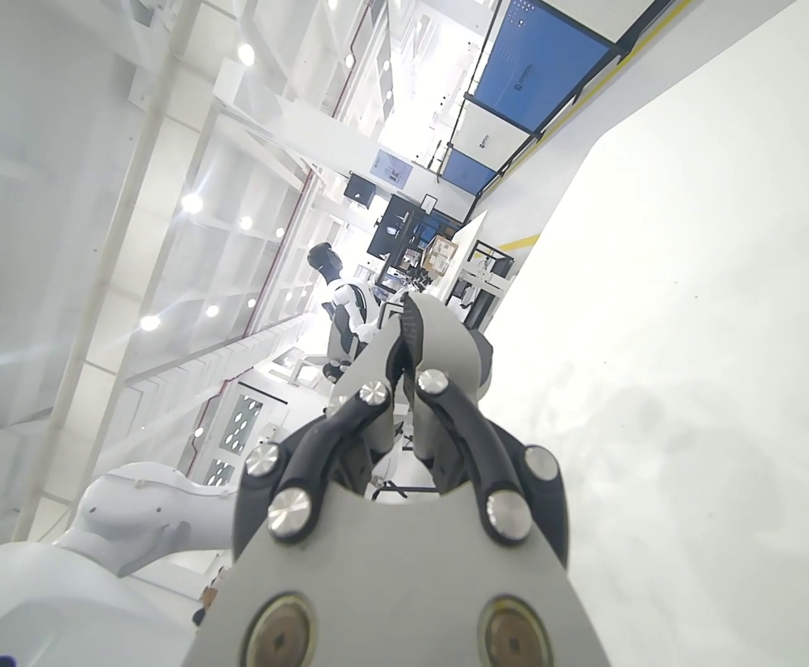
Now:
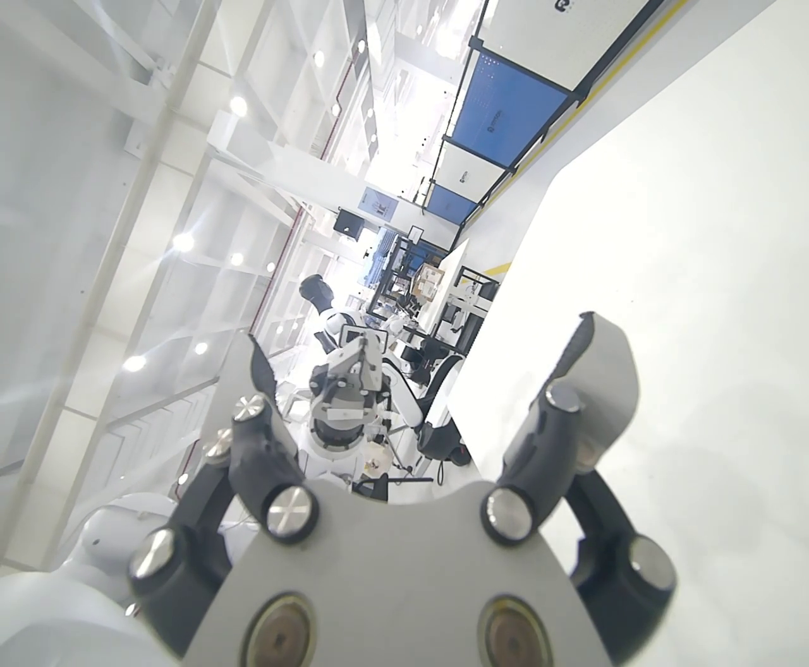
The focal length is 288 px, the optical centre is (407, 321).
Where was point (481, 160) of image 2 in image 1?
[504, 123]
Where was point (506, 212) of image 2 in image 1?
[527, 182]
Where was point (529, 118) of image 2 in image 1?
[563, 75]
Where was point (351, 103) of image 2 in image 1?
[366, 54]
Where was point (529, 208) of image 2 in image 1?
[553, 179]
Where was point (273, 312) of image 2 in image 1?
[282, 279]
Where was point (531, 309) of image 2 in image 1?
[556, 293]
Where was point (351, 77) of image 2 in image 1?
[367, 22]
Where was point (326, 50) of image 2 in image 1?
out of view
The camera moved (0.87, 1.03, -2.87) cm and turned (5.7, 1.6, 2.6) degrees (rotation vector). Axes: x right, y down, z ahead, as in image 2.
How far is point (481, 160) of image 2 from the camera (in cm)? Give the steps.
In image 1: (504, 123)
Lens distortion: small
Corrected for the turn = (504, 123) rotated by (-5.7, -1.6, -2.6) degrees = (482, 160)
Disparity in x = 482 - 481 = 1 px, too small to triangulate
Estimated depth ~ 364.2 cm
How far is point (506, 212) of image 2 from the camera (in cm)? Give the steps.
In image 1: (527, 182)
Lens distortion: small
Corrected for the turn = (527, 182) rotated by (-5.7, -1.6, -2.6) degrees = (507, 212)
Disparity in x = 507 - 506 = 1 px, too small to triangulate
Estimated depth ~ 318.4 cm
